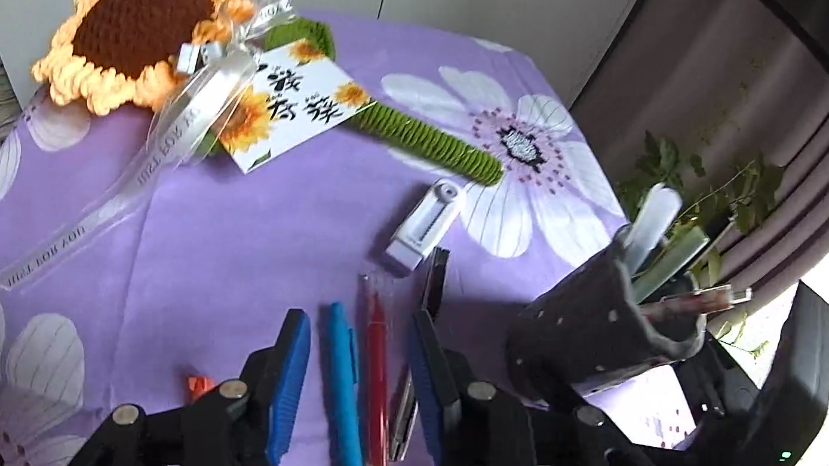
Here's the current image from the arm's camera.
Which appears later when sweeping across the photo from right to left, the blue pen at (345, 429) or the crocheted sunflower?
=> The crocheted sunflower.
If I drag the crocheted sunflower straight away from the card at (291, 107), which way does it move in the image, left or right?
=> Left.
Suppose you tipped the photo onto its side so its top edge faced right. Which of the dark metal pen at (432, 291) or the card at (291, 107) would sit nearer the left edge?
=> The dark metal pen.
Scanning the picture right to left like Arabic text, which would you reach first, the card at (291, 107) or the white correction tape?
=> The white correction tape.
